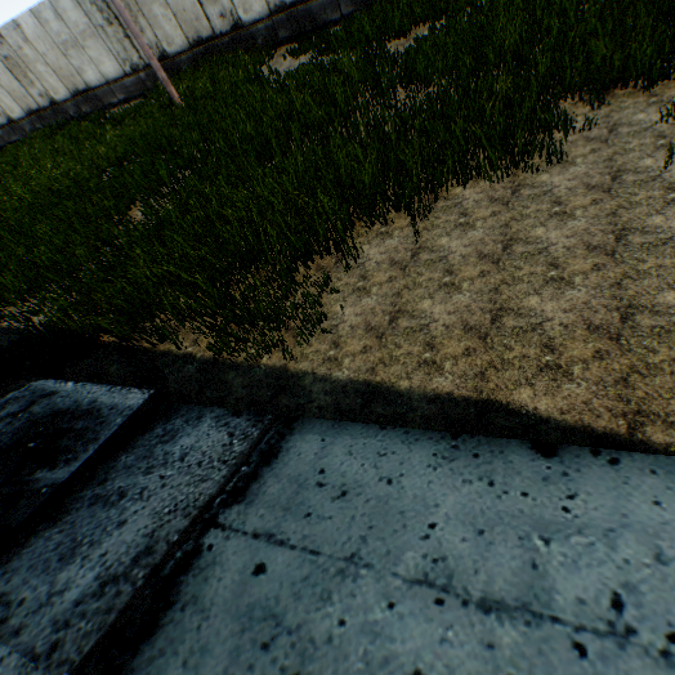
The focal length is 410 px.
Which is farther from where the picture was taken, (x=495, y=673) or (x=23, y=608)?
(x=23, y=608)

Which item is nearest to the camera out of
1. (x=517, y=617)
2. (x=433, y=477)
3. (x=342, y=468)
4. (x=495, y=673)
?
(x=495, y=673)

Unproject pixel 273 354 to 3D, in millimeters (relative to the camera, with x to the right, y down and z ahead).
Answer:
(-672, 201, 4507)

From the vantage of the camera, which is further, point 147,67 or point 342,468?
point 147,67

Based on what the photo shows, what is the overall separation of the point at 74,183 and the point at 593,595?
1405 centimetres

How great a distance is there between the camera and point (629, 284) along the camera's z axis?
336 centimetres

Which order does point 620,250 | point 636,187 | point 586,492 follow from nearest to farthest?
point 586,492 → point 620,250 → point 636,187

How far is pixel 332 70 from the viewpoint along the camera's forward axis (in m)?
10.1

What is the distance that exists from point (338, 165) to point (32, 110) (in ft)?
74.2

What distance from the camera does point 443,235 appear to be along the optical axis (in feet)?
15.6

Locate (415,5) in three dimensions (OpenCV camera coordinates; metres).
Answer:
(1.99, -8.22, 10.62)

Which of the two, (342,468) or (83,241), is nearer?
(342,468)

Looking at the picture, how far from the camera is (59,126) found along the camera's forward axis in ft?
61.0

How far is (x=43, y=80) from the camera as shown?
1980 centimetres

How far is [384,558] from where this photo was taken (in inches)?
93.5

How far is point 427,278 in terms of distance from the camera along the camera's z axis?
14.3 ft

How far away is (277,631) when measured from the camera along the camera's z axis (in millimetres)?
2188

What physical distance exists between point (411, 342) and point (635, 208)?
2.55m

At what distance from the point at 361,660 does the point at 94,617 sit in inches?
69.0

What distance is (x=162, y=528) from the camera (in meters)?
3.07

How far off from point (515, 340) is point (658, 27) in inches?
201

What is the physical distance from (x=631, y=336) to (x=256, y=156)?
23.7 feet

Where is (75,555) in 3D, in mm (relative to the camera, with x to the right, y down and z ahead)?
(-1913, 1613, 3075)
